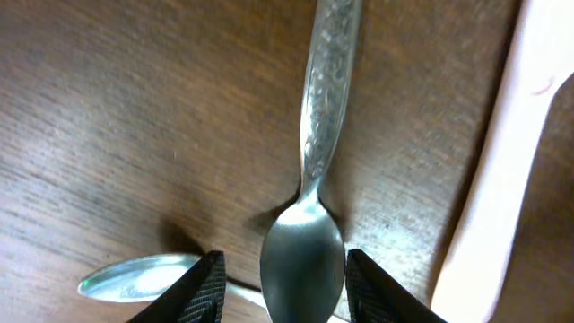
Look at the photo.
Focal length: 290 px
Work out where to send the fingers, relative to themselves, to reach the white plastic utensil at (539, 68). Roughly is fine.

6 cm right, then 6 cm up, then 0 cm forward

